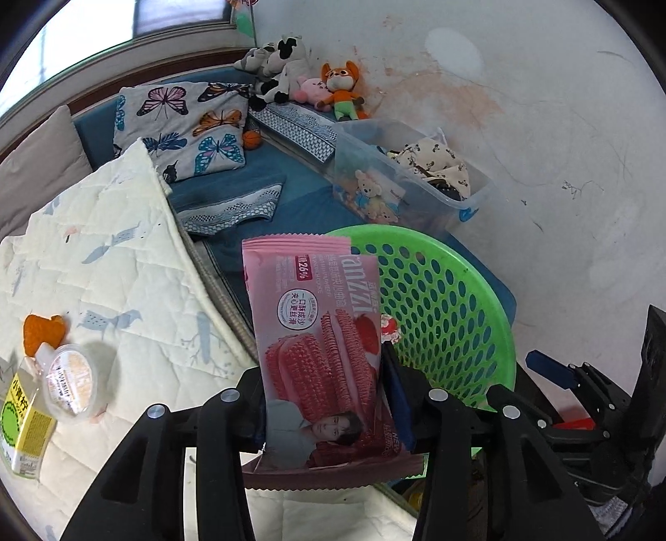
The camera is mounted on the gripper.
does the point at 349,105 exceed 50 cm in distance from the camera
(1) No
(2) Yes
(2) Yes
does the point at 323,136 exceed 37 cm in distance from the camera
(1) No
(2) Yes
(2) Yes
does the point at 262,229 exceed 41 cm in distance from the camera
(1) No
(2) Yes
(2) Yes
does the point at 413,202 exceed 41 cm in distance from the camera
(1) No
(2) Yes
(2) Yes
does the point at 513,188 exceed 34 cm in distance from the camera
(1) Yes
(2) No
(1) Yes
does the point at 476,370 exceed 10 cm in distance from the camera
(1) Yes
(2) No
(1) Yes
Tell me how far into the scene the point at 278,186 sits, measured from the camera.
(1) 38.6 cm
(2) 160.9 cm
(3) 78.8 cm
(3) 78.8 cm
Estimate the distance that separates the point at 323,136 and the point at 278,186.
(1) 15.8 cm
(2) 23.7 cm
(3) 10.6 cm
(2) 23.7 cm
